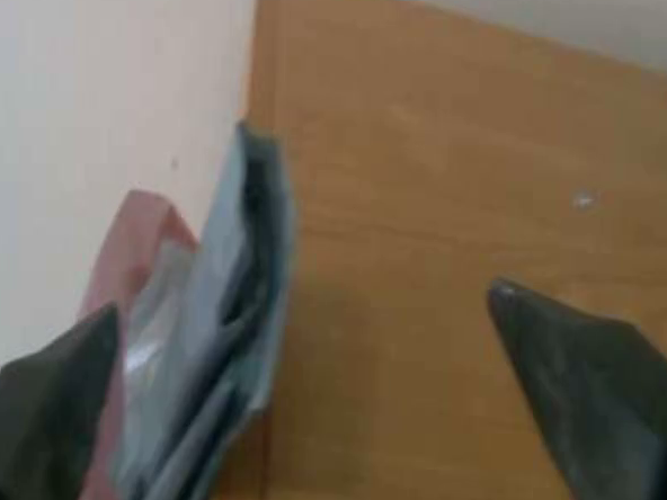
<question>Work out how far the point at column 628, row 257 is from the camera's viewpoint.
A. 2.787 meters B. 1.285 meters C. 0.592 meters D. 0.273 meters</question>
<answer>D</answer>
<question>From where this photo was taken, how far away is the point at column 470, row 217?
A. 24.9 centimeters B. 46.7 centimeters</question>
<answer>A</answer>
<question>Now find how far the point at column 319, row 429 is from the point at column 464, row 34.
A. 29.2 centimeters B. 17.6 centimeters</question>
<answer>A</answer>
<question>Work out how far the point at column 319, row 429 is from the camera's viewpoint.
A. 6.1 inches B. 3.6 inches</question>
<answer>A</answer>
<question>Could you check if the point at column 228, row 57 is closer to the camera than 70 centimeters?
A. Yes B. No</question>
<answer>A</answer>
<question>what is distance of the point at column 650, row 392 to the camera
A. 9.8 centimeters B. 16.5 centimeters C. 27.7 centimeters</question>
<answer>A</answer>
